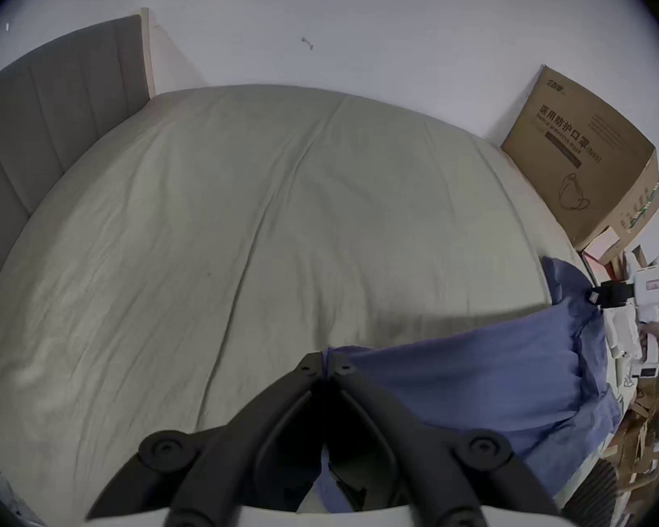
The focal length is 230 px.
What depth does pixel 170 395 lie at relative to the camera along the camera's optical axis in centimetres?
14.3

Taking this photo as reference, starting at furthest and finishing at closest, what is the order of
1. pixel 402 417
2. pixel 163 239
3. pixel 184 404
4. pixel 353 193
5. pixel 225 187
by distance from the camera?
pixel 353 193
pixel 225 187
pixel 163 239
pixel 184 404
pixel 402 417

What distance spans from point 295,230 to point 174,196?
0.184 m

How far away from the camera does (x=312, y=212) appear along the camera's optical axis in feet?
0.940

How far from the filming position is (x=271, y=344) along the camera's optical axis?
0.189 metres

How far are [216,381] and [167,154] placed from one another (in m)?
0.388

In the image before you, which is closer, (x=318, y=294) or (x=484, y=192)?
(x=318, y=294)

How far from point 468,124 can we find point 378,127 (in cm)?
56.8

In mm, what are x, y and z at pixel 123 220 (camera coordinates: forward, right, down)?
(227, -281, -59)

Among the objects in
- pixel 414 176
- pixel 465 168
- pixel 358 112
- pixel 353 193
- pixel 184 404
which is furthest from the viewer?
pixel 358 112

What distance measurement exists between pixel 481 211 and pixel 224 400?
0.494 meters

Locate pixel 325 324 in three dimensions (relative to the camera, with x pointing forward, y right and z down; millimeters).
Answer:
(209, -3, 57)

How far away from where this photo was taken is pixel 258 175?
313 millimetres

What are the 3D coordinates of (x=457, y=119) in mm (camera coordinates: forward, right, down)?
(726, 526, -585)

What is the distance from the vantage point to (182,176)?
0.289 metres

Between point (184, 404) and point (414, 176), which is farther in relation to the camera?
point (414, 176)

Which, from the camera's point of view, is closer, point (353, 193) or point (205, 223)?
point (205, 223)

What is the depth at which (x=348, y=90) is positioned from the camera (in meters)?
0.664

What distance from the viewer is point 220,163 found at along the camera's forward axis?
0.318 m

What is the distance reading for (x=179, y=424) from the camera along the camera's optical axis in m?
0.132

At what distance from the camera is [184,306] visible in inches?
7.46

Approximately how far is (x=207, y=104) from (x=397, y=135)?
0.517 metres

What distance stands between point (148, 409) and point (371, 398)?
7.70 inches
